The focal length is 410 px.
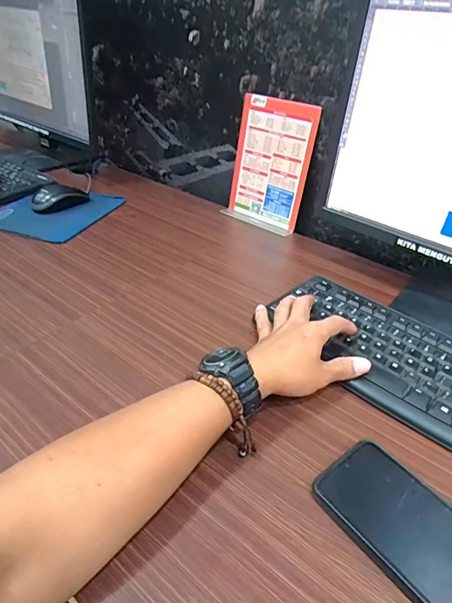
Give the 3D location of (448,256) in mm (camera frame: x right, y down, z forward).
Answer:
(288, -58, 530)

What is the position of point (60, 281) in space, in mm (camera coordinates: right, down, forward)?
(-238, -29, 591)

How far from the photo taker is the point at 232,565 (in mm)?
295

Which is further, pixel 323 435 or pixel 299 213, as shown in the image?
pixel 299 213

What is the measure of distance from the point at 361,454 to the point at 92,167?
887 mm

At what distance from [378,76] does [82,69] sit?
580mm

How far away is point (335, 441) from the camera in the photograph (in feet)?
1.269

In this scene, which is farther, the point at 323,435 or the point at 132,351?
the point at 132,351

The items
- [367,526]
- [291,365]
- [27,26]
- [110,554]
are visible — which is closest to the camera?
[110,554]

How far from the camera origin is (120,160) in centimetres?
107.4

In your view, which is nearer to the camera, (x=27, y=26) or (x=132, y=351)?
(x=132, y=351)

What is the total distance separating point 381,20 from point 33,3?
0.676 m

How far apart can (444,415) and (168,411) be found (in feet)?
0.877

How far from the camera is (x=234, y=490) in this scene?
13.41 inches

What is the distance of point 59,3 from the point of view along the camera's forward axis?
75.3 centimetres

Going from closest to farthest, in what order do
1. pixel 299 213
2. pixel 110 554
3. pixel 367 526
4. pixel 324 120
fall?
pixel 110 554, pixel 367 526, pixel 324 120, pixel 299 213

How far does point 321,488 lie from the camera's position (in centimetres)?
33.3

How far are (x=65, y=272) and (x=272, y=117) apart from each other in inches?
17.24

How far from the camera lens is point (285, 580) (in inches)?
11.39

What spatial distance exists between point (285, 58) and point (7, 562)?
736 millimetres

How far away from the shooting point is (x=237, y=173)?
795mm

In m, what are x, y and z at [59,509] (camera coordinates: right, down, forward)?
(-0.102, 0.127, 0.252)

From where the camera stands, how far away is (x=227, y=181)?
84.8 centimetres
